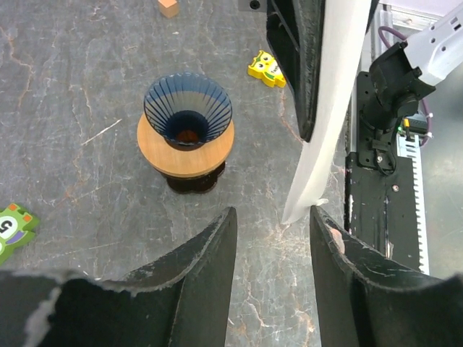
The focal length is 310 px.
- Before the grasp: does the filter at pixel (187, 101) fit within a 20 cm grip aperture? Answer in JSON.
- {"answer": true}
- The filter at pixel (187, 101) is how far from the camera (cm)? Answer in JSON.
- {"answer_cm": 39.0}
